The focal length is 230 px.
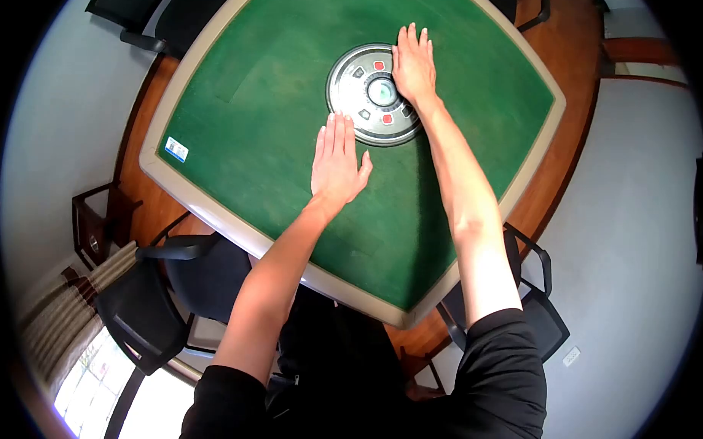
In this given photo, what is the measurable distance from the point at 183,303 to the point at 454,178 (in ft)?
4.194

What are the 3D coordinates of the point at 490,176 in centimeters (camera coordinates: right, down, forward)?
(34.7, -10.5, 50.0)

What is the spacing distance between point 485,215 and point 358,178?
0.835 ft

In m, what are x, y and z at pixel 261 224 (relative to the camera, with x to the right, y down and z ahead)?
(-0.199, 0.012, 0.493)

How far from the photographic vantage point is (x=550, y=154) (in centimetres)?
114.7

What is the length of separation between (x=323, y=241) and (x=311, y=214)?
5.28 inches

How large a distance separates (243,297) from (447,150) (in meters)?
0.365

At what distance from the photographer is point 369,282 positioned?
0.563 m

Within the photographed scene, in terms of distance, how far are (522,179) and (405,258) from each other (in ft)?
1.279

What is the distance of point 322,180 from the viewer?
44.8 centimetres

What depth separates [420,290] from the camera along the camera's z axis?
23.28 inches

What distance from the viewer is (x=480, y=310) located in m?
0.220

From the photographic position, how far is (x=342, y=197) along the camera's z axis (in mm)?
455

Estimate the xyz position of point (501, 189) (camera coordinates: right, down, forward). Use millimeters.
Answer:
(387, -75, 509)

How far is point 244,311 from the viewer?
9.95 inches

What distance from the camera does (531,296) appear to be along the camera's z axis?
3.023 feet

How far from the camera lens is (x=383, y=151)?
0.468 meters
